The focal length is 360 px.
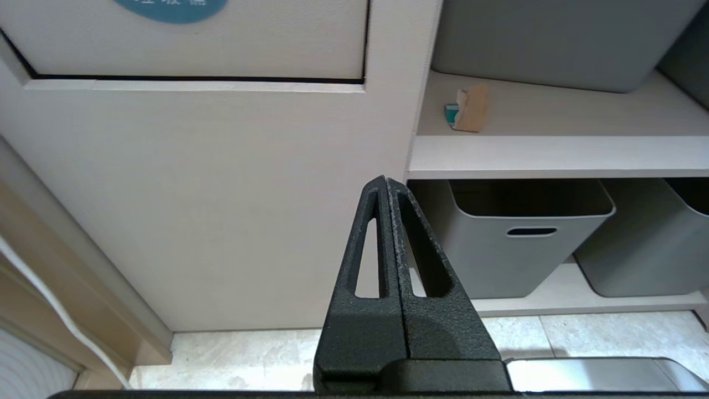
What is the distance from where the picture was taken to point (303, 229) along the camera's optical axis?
489mm

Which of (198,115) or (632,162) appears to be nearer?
(198,115)

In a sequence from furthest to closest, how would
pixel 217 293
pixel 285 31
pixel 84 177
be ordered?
1. pixel 217 293
2. pixel 84 177
3. pixel 285 31

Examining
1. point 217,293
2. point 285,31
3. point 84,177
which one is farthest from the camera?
point 217,293

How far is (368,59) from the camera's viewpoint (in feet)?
1.020

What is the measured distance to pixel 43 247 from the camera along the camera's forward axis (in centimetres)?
42.7

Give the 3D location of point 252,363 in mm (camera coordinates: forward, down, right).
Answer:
(718, 321, -205)

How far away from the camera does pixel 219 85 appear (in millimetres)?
329

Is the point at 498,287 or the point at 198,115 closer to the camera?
the point at 198,115

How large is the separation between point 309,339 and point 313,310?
0.101 m

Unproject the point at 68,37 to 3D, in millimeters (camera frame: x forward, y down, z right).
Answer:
(298, -138, -239)

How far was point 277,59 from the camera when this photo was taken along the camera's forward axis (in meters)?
0.322

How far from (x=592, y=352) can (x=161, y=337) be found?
877mm

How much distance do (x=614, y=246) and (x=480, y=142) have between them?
0.456 metres

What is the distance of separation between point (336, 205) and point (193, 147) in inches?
6.97

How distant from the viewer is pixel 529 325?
0.770m

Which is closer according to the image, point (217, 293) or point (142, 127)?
point (142, 127)

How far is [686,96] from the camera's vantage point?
1.900 ft

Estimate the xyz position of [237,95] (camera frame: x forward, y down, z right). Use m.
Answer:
(0.330, -0.099, -0.109)

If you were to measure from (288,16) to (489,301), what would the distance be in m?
0.698

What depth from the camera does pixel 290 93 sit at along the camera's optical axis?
0.333 m

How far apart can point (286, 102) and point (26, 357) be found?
524 millimetres

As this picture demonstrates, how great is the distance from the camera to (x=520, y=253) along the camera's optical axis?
627 mm
